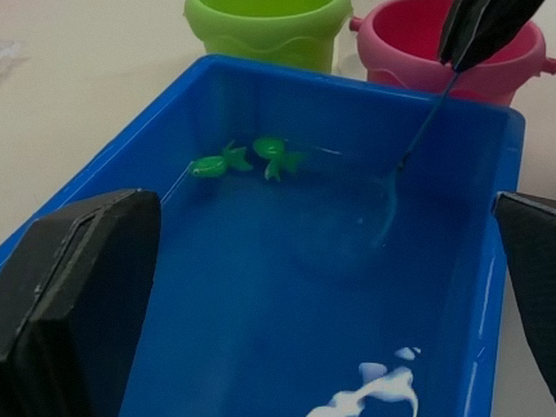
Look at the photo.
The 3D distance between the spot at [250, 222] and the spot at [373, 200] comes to 7.5 cm.
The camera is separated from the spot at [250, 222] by 29.6 cm.
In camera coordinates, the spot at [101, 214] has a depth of 7.4 cm.
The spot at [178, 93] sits 28.7 cm from the camera.
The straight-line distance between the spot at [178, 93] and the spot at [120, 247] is 22.7 cm.
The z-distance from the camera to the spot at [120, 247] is 7.3 cm.
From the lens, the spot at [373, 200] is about 30.5 cm away.
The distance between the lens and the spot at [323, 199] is 30.9 cm.
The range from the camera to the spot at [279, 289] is 25.4 cm.
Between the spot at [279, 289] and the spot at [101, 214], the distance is 18.6 cm.
